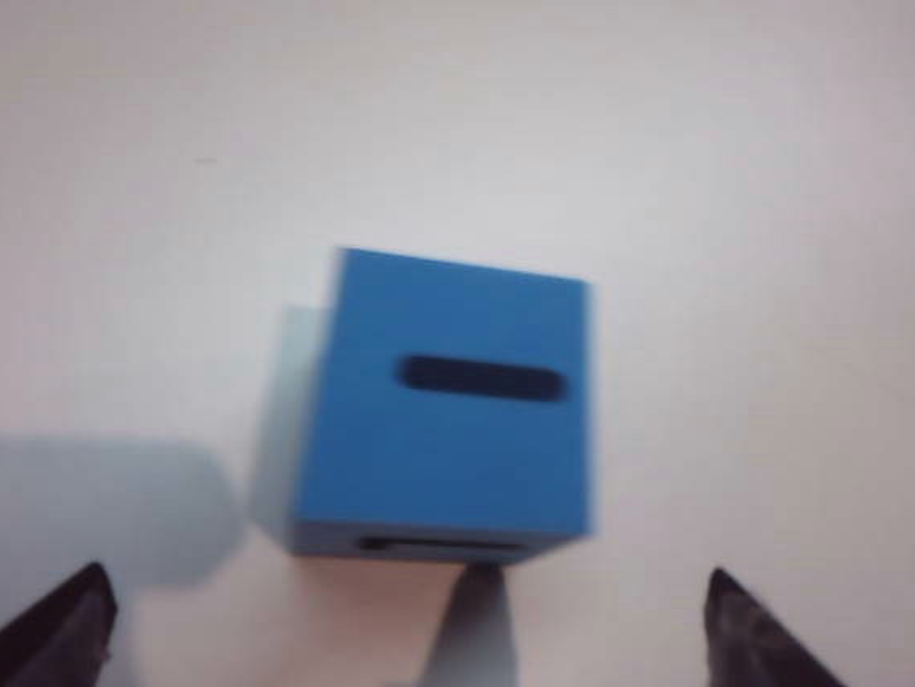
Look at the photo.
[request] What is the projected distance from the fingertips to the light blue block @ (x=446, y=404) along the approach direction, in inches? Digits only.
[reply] 1.5
